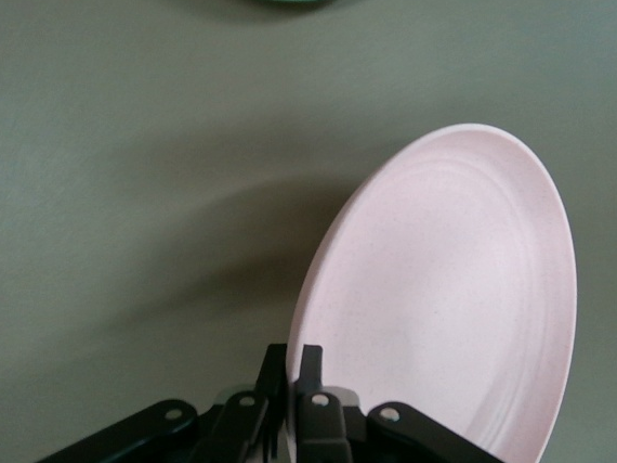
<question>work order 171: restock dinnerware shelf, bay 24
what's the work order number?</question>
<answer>the work order number is 171.</answer>
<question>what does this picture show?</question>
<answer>a black robot gripper is holding a pale pink plate by its rim above a plain grey-green surface.</answer>
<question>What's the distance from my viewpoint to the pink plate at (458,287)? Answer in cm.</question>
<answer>19.9 cm</answer>
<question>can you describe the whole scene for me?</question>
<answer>a pale pink plate is tilted up on its side, with its rim pinched between two black gripper fingers. the surface behind it is a plain grey-green, with soft shadows falling to the left of the plate. a sliver of something green pokes in at the top edge.</answer>
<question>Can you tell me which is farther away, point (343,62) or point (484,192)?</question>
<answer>Point (343,62)</answer>
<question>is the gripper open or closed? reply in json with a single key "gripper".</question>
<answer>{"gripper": "closed"}</answer>
